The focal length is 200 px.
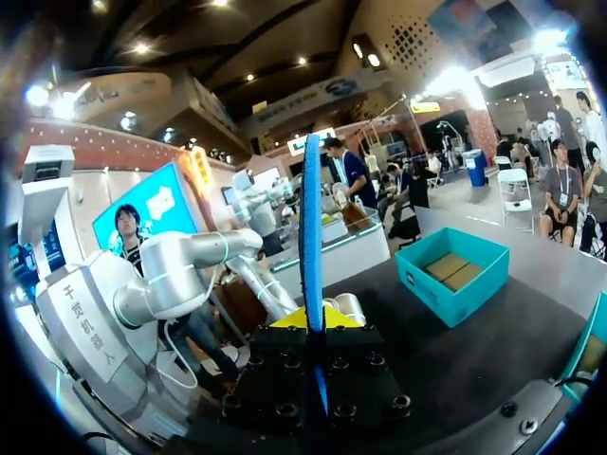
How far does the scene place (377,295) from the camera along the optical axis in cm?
78.0

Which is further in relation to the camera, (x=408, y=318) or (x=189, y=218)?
(x=189, y=218)

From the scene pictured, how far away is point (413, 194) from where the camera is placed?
85.84 inches

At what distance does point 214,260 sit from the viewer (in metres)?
0.498

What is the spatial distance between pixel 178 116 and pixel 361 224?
4.637 metres

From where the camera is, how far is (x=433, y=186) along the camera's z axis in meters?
4.434

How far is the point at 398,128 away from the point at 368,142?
118.0 cm

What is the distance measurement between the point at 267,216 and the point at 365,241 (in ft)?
3.683

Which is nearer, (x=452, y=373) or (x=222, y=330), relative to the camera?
(x=452, y=373)

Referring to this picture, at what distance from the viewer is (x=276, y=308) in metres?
0.612

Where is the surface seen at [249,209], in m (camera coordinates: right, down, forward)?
(-0.511, -0.183, 1.451)

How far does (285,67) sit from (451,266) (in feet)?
21.241

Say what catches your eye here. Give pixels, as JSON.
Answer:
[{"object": "insole", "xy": [311, 218]}]

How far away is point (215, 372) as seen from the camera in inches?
54.98

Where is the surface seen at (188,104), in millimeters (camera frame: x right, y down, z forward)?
(-2964, -2950, 3157)

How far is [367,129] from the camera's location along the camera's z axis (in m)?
5.975

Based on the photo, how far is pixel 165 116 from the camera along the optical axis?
2.855m

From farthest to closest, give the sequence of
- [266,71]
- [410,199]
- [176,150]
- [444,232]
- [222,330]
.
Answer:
[266,71]
[176,150]
[410,199]
[222,330]
[444,232]
